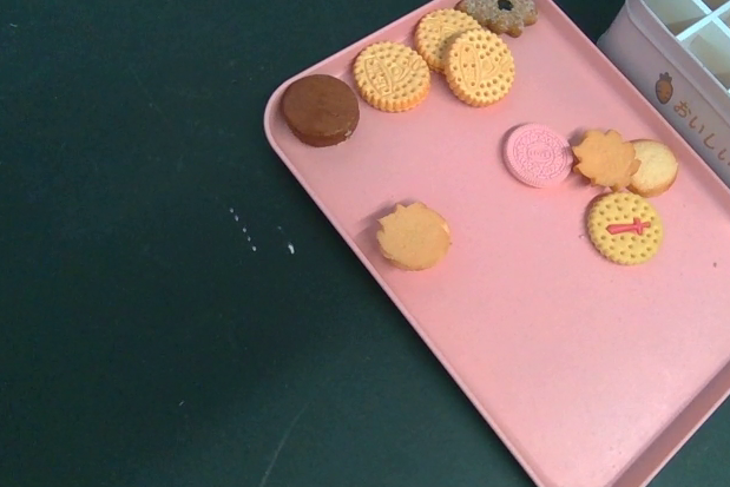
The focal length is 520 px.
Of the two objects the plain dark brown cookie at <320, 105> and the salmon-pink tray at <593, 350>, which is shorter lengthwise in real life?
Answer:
The plain dark brown cookie
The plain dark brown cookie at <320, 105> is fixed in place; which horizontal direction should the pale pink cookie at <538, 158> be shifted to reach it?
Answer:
Left
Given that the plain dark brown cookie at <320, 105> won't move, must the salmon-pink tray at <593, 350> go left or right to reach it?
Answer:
Left
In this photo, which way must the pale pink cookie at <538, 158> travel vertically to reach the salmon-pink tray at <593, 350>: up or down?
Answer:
Down
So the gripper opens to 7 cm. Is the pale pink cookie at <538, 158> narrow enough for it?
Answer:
Yep
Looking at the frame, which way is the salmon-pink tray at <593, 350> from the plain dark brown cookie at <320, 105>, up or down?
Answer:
Down
